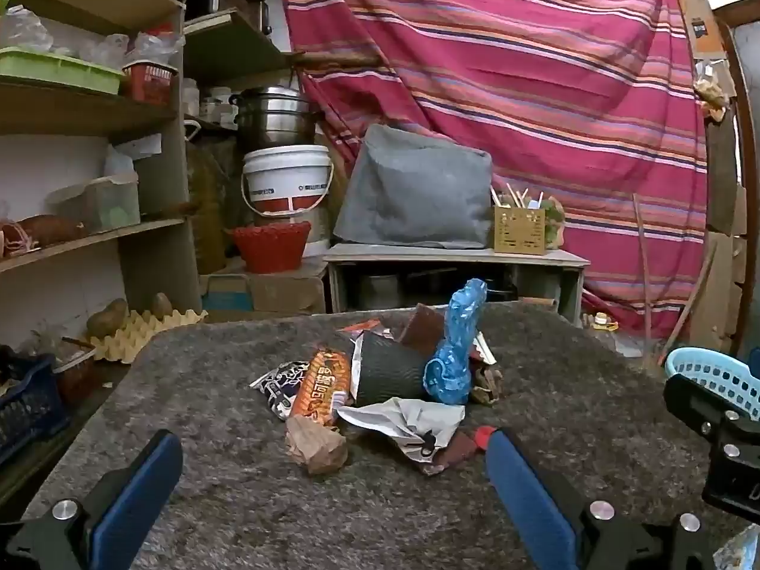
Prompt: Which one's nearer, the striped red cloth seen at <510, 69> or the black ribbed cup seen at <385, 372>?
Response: the black ribbed cup

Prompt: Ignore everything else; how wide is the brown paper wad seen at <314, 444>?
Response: 3.7 cm

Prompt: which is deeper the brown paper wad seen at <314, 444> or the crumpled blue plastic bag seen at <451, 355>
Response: the crumpled blue plastic bag

